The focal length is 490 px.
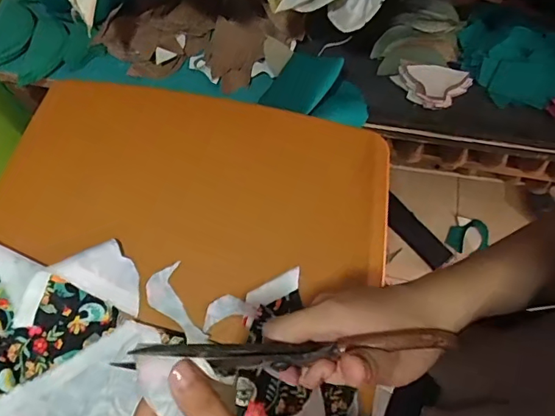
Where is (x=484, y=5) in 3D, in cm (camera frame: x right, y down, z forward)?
(33.8, -33.4, 78.4)

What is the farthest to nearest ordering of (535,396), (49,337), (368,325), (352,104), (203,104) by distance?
(352,104) > (203,104) > (49,337) > (368,325) > (535,396)

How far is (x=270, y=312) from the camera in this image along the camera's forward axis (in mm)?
542

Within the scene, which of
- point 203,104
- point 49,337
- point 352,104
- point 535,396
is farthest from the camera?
point 352,104

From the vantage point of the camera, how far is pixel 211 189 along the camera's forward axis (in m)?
0.655

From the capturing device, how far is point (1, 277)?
540 mm

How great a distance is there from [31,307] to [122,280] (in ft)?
0.321

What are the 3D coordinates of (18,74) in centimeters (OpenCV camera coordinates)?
(-42.5, -21.8, 74.7)

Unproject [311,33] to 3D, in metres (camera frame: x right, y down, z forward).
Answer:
(0.053, -0.282, 0.758)

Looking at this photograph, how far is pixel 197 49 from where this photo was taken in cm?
78.5

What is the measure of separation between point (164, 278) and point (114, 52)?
1.350 feet

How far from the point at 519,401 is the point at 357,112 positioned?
527mm

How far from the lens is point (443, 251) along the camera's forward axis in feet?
4.190

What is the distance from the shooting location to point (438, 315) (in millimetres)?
308

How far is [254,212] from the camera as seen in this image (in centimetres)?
65.0

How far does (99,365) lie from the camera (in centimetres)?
52.1

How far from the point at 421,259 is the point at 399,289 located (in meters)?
0.986

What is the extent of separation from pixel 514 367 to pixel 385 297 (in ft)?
0.247

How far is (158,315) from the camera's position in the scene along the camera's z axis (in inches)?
21.25

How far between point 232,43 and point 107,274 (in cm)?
41.3

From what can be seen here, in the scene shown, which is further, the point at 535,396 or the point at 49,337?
the point at 49,337

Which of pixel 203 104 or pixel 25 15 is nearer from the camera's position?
pixel 203 104

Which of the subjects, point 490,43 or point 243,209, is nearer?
point 243,209
